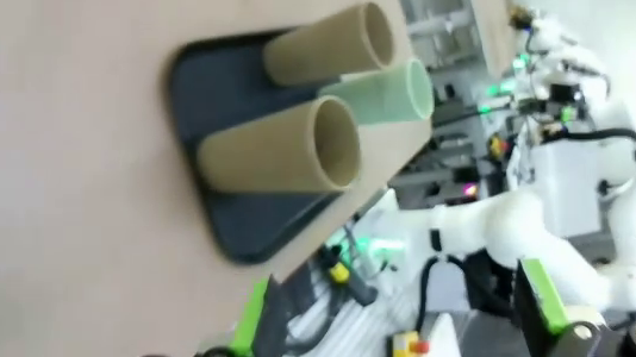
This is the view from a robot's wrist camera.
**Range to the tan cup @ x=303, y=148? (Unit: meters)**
0.362 meters

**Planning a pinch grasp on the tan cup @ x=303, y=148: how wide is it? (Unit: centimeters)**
7.2 centimeters

